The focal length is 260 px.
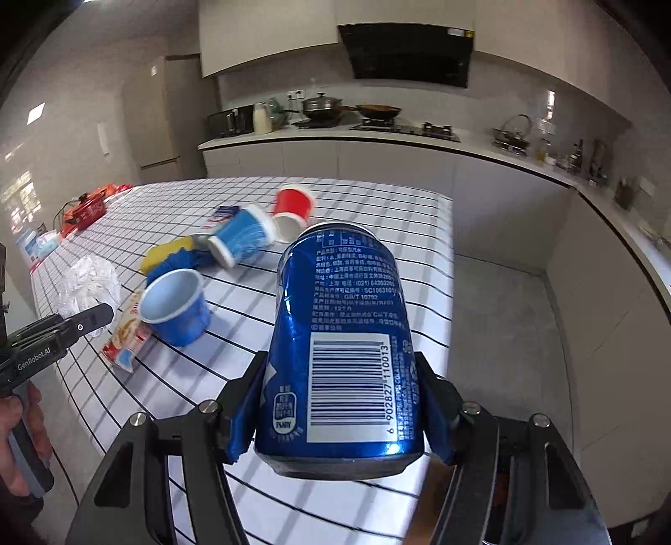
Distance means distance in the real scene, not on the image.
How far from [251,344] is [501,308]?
1513 mm

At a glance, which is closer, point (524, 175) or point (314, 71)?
point (524, 175)

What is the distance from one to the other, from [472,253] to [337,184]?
144.0 centimetres

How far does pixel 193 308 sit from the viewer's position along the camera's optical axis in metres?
0.224

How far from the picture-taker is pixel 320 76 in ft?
4.991

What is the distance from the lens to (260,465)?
16.0 centimetres

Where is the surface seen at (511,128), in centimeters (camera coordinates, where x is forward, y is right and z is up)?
(125.0, 123.1, 115.1)

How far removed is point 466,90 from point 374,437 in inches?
81.94

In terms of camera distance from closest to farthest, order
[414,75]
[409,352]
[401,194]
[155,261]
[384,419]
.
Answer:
1. [384,419]
2. [409,352]
3. [155,261]
4. [401,194]
5. [414,75]

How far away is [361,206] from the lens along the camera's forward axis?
1.492 ft

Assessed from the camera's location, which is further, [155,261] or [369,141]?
[369,141]

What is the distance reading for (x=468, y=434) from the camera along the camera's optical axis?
6.2cm

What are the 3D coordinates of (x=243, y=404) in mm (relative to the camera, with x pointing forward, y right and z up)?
(74, -31, -37)

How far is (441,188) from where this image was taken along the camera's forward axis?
1404 millimetres

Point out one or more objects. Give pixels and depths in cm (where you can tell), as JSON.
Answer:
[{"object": "dented blue cola can", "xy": [340, 356], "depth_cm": 8.0}, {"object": "tipped blue cup", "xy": [241, 239], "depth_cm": 31.6}, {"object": "paper towel", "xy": [90, 285]}, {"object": "red cup", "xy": [294, 201], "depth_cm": 36.3}, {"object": "kitchen counter", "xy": [378, 138], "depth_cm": 135.4}, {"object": "upright blue cup", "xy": [176, 308]}]

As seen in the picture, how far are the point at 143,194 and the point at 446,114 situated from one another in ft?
6.305

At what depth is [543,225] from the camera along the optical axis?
1242 millimetres

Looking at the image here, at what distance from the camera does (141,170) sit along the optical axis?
1842 mm
